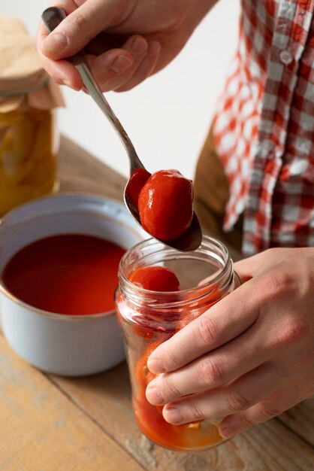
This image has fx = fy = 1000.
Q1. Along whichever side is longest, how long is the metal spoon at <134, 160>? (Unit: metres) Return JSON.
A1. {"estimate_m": 0.181}

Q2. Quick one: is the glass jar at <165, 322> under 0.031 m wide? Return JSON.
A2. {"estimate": false}

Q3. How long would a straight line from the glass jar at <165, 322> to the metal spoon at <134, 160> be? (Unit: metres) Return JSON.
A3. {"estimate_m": 0.107}

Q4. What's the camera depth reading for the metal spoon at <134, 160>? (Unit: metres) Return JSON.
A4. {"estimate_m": 0.647}

